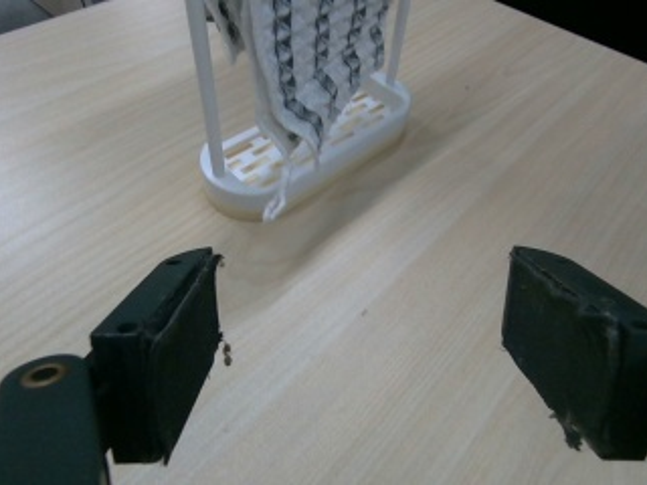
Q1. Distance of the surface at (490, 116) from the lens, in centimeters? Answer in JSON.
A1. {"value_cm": 36}

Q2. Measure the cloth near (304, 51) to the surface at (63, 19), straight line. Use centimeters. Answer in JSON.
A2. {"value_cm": 33}

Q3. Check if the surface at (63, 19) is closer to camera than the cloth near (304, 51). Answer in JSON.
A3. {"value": false}

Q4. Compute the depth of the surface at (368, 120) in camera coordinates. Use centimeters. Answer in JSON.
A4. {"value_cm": 32}

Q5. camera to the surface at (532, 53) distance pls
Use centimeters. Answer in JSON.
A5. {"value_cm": 43}

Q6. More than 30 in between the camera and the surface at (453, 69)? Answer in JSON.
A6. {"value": false}

